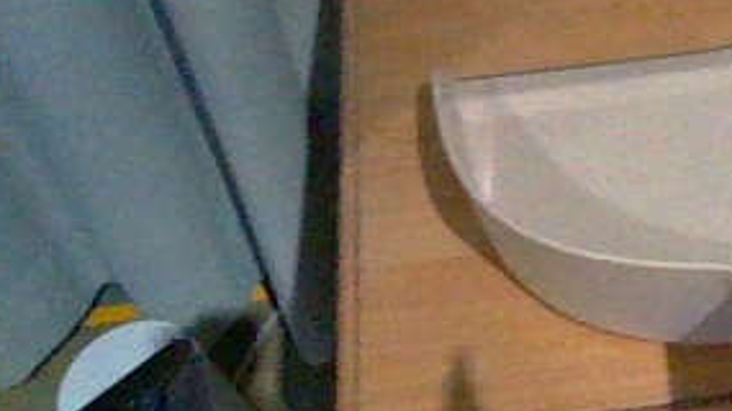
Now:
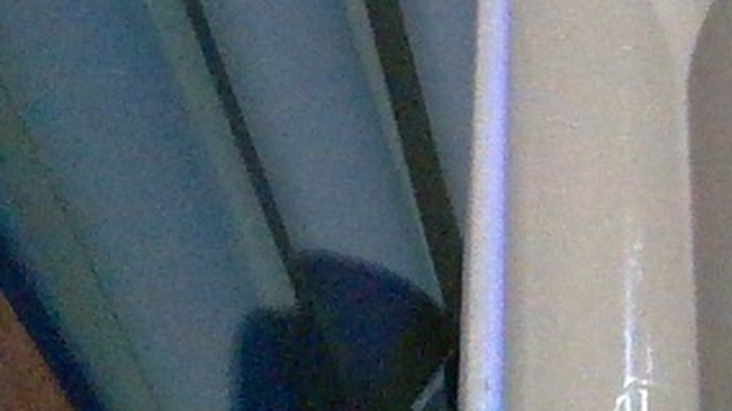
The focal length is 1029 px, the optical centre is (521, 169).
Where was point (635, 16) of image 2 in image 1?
moved
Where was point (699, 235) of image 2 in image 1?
moved
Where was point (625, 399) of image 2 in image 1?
moved
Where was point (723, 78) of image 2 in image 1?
moved
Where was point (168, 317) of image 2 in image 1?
out of view
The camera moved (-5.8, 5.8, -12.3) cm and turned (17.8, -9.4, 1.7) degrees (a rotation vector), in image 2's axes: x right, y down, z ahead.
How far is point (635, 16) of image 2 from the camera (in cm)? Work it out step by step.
Same point in image 1: it moved, so can't triangulate
Depth by eye ≈ 11.7 cm
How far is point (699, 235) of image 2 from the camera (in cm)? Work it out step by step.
Same point in image 1: it moved, so can't triangulate
Depth by eye ≈ 10.4 cm
